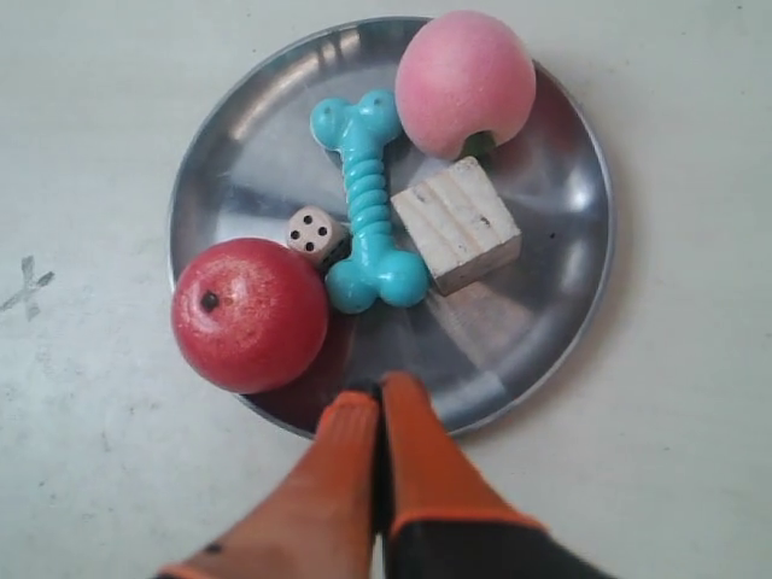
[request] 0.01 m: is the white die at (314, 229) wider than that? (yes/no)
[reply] yes
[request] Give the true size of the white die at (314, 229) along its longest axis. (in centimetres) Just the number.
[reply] 3.7
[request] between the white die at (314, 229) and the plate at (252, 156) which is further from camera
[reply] plate
